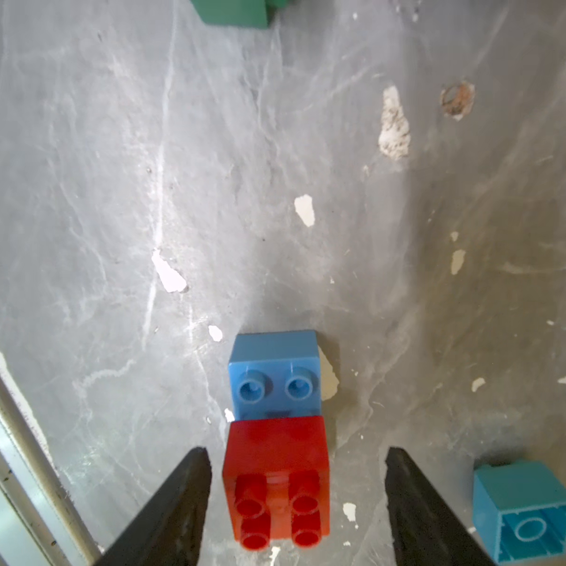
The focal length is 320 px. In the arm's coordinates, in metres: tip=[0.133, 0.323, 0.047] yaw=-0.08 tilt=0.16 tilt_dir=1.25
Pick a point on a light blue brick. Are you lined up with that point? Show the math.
Light blue brick: pixel (273, 378)
Spot straight below the gripper: (293, 452)
Gap right in the image ≈ -0.006 m
Gap up in the image ≈ 0.015 m
Image right, in the arm's axes = (cos(yaw), sin(yaw)) = (cos(-0.08), sin(-0.08)) = (0.997, -0.080)
Image up, in the arm's axes = (-sin(yaw), cos(yaw)) = (0.080, 0.997)
Move = gap right * image right + gap up * image up = -0.006 * (0.997, -0.080) + 0.015 * (0.080, 0.997) = (-0.005, 0.015) m
Goal = tip + move = (0.133, 0.323) + (-0.005, 0.015) = (0.128, 0.338) m
Distance to move = sqrt((-0.005)^2 + 0.015^2) = 0.016 m
Lined up (within 0.02 m)? 0.016 < 0.02, so yes
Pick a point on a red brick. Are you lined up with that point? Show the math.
Red brick: pixel (278, 470)
Spot straight below the gripper: (293, 452)
Gap right in the image ≈ -0.005 m
Gap up in the image ≈ -0.002 m
Image right, in the arm's axes = (cos(yaw), sin(yaw)) = (cos(-0.08), sin(-0.08)) = (0.997, -0.080)
Image up, in the arm's axes = (-sin(yaw), cos(yaw)) = (0.080, 0.997)
Move = gap right * image right + gap up * image up = -0.005 * (0.997, -0.080) + (-0.002) * (0.080, 0.997) = (-0.005, -0.002) m
Goal = tip + move = (0.133, 0.323) + (-0.005, -0.002) = (0.128, 0.321) m
Distance to move = sqrt((-0.005)^2 + (-0.002)^2) = 0.005 m
Lined up (within 0.02 m)? 0.005 < 0.02, so yes
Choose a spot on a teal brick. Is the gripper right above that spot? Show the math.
Teal brick: pixel (525, 510)
Spot straight below the gripper: (293, 452)
Gap right in the image ≈ 0.098 m
Gap up in the image ≈ -0.046 m
Image right, in the arm's axes = (cos(yaw), sin(yaw)) = (cos(-0.08), sin(-0.08)) = (0.997, -0.080)
Image up, in the arm's axes = (-sin(yaw), cos(yaw)) = (0.080, 0.997)
Move = gap right * image right + gap up * image up = 0.098 * (0.997, -0.080) + (-0.046) * (0.080, 0.997) = (0.094, -0.054) m
Goal = tip + move = (0.133, 0.323) + (0.094, -0.054) = (0.227, 0.269) m
Distance to move = sqrt(0.094^2 + (-0.054)^2) = 0.108 m
Lined up (within 0.02 m)? 0.108 >= 0.02, so no
